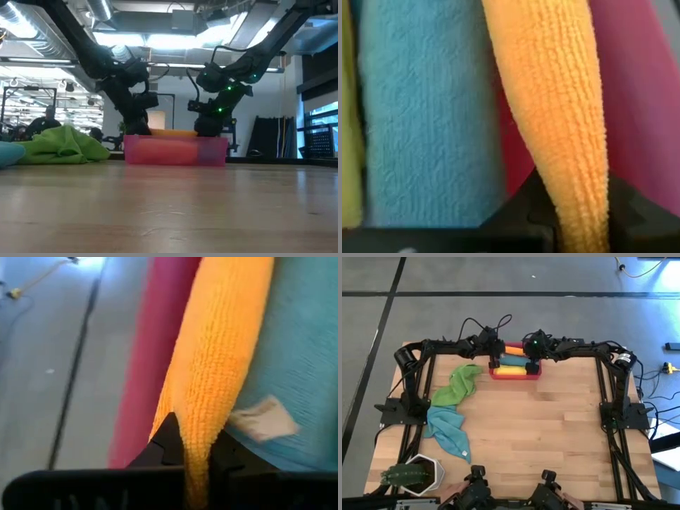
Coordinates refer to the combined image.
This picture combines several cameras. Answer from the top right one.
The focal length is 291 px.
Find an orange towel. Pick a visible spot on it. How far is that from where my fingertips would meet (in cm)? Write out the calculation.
Where the fingertips would meet: pixel (561, 171), depth ~ 10.9 cm
Orange towel: pixel (579, 232), depth ~ 6.7 cm
Forward = object depth - fingertip depth = 6.7 - 10.9 = -4.2 cm
Right of the fingertips ~ 0.0 cm
Down from the fingertips ~ 0.7 cm
Distance = sqrt(forward**2 + right**2 + down**2) = sqrt((-4.2)**2 + 0.0**2 + 0.7**2) = 4.3 cm
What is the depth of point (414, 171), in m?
0.093
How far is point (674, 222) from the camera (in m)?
0.061
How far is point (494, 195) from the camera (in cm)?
10.0
